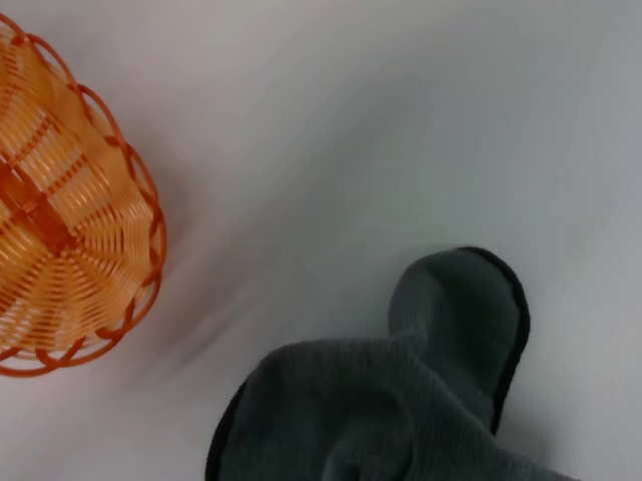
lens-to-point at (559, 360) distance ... 0.34 meters.
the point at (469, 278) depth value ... 0.32 meters.
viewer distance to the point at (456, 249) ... 0.34 meters.
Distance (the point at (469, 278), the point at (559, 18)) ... 0.15 meters.
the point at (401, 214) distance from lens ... 0.34 meters.
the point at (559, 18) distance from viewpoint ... 0.34 meters.
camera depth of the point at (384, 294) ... 0.34 meters.
